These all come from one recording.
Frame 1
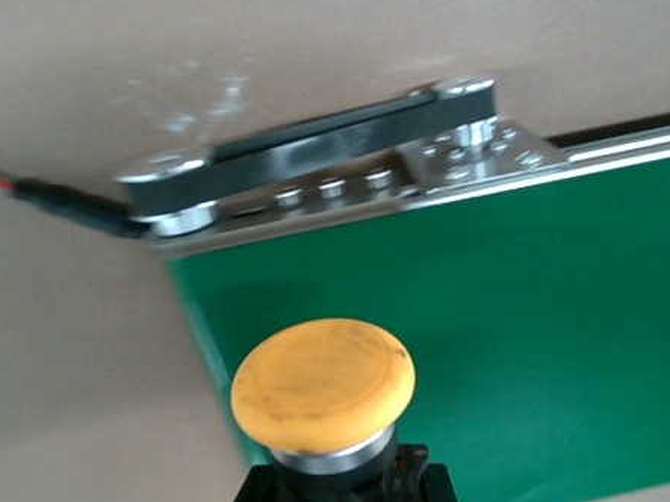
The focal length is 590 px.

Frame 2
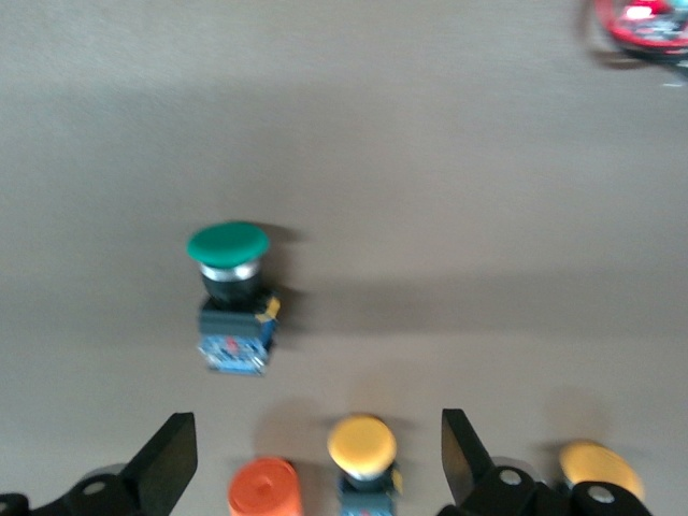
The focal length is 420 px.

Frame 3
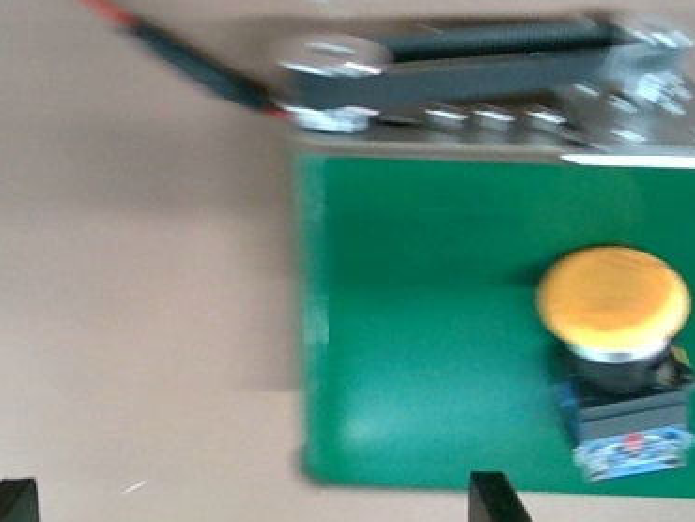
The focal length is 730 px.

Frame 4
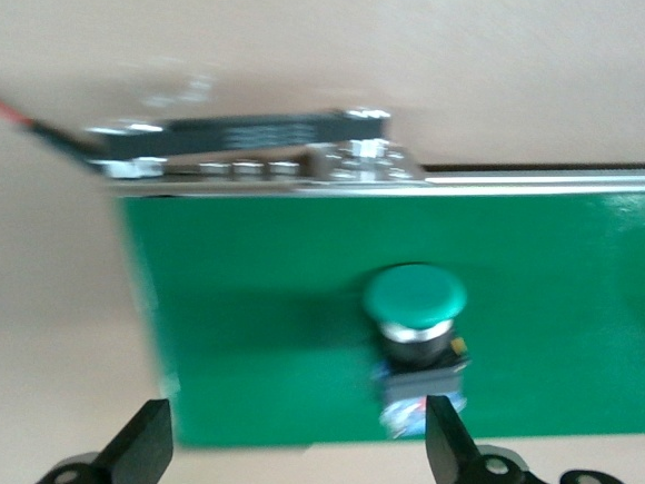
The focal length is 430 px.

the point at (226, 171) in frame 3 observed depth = 0.29 m.
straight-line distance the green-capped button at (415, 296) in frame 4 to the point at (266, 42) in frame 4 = 0.14 m.
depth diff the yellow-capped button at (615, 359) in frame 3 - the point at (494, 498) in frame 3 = 0.09 m.
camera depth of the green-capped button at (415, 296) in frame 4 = 0.19 m.
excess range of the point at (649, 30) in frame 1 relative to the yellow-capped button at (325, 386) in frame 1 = 0.11 m.
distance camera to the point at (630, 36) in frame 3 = 0.23 m.
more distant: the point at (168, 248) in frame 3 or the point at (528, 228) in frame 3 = The point at (168, 248) in frame 3.
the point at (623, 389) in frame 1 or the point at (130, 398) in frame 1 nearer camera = The point at (623, 389) in frame 1.
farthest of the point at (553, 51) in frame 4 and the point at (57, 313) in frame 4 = The point at (57, 313) in frame 4.
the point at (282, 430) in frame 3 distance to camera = 0.38 m.
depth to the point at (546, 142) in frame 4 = 0.24 m.
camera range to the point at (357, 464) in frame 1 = 0.12 m.
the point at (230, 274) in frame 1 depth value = 0.19 m.
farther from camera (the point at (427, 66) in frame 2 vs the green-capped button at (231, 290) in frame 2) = The green-capped button at (231, 290) in frame 2.
